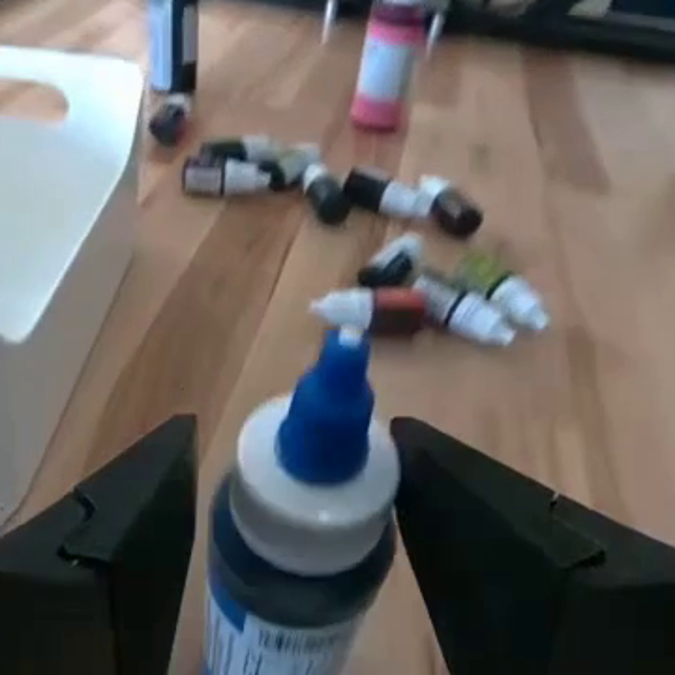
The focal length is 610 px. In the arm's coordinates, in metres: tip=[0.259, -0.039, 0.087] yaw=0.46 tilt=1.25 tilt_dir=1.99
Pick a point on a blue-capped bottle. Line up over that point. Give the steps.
Blue-capped bottle: at (304, 516)
Going straight down, the gripper lands at: (248, 663)
Error right in the image ≈ -0.003 m
Error up in the image ≈ -0.022 m, after correcting for the viewing angle (in raw pixels, the point is above the landing spot)
Image right, in the arm's axes = (cos(yaw), sin(yaw)) = (cos(0.46), sin(0.46)) = (0.896, 0.444)
Image up, in the arm's axes = (-sin(yaw), cos(yaw)) = (-0.444, 0.896)
Move = error right * image right + error up * image up = -0.003 * (0.896, 0.444) + (-0.022) * (-0.444, 0.896) = (0.007, -0.021) m
Goal = tip + move = (0.259, -0.039) + (0.007, -0.021) = (0.266, -0.060) m
Length of the move = sqrt(0.007^2 + (-0.021)^2) = 0.022 m
Lined up before the move (within 0.02 m)? 0.022 >= 0.02, so no
